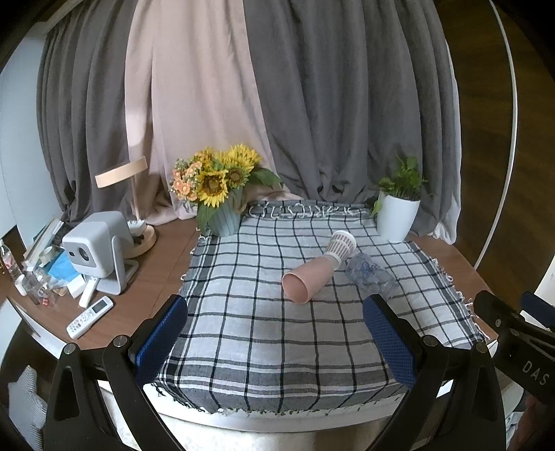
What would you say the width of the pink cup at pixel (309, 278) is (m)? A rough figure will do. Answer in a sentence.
The real-world width of the pink cup at pixel (309, 278) is close to 0.07 m.
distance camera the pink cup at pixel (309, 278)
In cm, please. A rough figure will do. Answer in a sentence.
The range from the camera to the pink cup at pixel (309, 278) is 41 cm.
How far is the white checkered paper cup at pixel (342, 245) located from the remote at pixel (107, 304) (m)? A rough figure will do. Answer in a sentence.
As the crow flies, the white checkered paper cup at pixel (342, 245) to the remote at pixel (107, 304) is 0.62 m.
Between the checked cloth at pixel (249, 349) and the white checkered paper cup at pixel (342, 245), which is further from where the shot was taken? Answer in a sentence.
Comparing the white checkered paper cup at pixel (342, 245) with the checked cloth at pixel (249, 349), the object at greater depth is the white checkered paper cup.
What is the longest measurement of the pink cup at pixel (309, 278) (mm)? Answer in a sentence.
In the real world, the longest dimension of the pink cup at pixel (309, 278) is about 121 mm.
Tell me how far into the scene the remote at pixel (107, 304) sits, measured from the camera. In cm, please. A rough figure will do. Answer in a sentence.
The distance from the camera to the remote at pixel (107, 304) is 39 cm.
